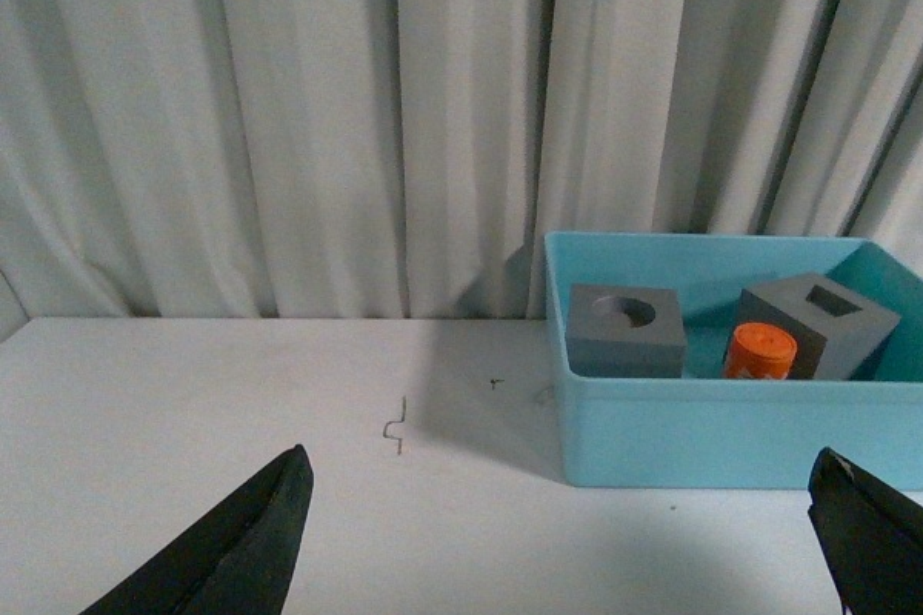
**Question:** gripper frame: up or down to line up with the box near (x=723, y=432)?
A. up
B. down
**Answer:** B

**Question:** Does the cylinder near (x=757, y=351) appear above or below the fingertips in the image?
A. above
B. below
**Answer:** A

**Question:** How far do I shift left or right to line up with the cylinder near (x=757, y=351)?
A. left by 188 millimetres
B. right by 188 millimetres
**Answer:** B

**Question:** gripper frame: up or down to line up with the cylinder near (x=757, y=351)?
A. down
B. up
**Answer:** A

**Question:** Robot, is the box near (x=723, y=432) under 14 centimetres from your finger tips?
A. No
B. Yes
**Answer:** A

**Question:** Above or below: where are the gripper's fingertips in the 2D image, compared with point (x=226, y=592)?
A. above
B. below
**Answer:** A

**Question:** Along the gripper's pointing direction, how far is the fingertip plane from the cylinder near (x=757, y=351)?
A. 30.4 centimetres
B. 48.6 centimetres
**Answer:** A

